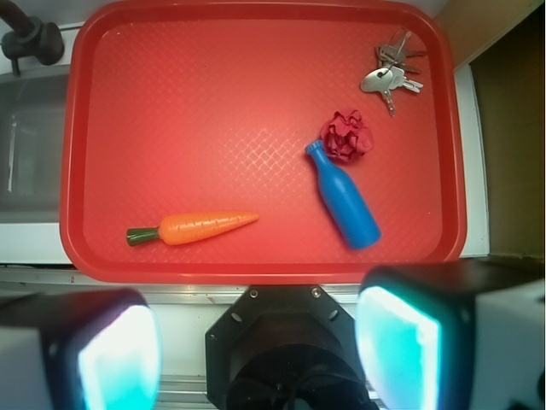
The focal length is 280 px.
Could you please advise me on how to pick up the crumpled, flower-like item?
Grip it gently, without crushing it.

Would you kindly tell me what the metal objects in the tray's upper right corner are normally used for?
Opening locks.

What distance is the spot at 441,187 from the camera at, in millimetres?
296

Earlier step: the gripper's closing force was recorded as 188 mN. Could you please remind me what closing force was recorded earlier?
The recorded closing force was 188 mN.

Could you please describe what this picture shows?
A robot's gripper is positioned near a tray holding a toy-like carrot, a bottle, a crumpled flower-like item and some keys.

